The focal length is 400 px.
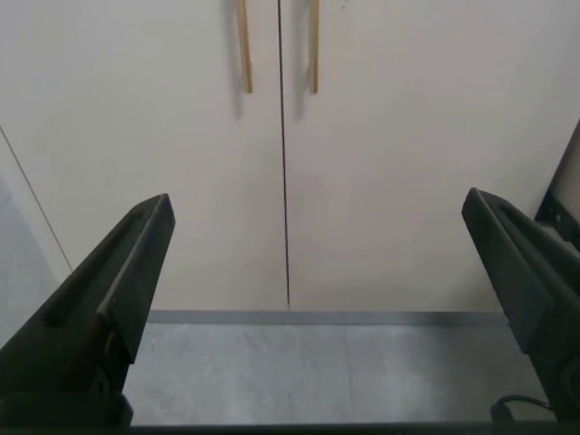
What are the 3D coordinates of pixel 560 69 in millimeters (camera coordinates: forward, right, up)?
(498, 347, 191)

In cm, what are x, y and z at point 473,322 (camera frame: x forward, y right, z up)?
(86.8, 41.0, -23.6)

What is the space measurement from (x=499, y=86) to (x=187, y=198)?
0.478 metres

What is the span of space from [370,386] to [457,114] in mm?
543

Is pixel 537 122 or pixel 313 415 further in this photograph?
pixel 313 415

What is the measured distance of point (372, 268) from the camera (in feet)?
2.356

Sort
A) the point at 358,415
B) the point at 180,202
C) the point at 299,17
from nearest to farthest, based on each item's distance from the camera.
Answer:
the point at 299,17 → the point at 180,202 → the point at 358,415

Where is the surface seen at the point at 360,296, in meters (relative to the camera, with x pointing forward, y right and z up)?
(0.765, 0.138, -0.156)

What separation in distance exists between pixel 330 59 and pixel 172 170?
285 mm

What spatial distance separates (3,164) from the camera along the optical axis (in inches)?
23.56

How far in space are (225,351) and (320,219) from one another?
39.4 centimetres

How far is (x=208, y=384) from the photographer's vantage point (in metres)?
0.784

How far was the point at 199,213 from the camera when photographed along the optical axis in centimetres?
64.8

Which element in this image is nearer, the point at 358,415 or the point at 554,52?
the point at 554,52

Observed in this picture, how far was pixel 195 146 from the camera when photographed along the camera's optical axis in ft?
1.884

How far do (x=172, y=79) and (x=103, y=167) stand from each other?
187 mm

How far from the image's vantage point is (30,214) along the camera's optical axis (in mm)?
654

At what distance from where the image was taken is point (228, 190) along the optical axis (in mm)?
620

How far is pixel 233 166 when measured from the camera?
59.3 cm

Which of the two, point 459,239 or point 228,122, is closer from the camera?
point 228,122

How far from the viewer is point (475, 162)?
0.579 meters

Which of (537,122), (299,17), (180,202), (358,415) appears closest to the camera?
(299,17)

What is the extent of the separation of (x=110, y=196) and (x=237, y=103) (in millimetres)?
267
